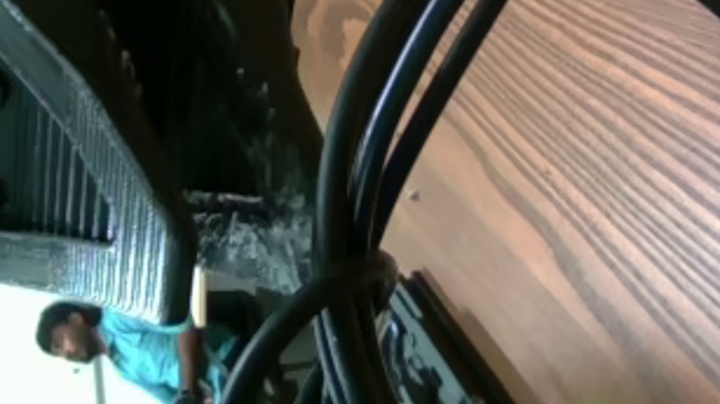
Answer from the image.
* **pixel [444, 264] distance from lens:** 0.536 m
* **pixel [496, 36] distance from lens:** 0.438 m
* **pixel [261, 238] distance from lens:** 0.124 m
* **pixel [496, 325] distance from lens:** 0.480 m
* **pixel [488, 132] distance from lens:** 0.460 m
